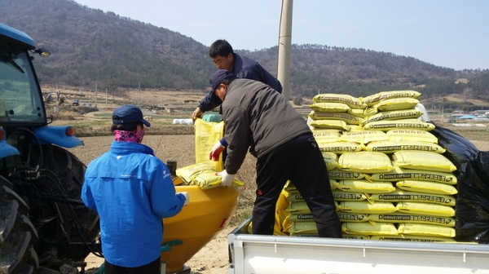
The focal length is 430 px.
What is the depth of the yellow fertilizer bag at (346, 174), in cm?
325.4
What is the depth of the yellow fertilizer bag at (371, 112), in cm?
409.4
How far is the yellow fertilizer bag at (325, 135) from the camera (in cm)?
380.3
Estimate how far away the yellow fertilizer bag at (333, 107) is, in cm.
400.4
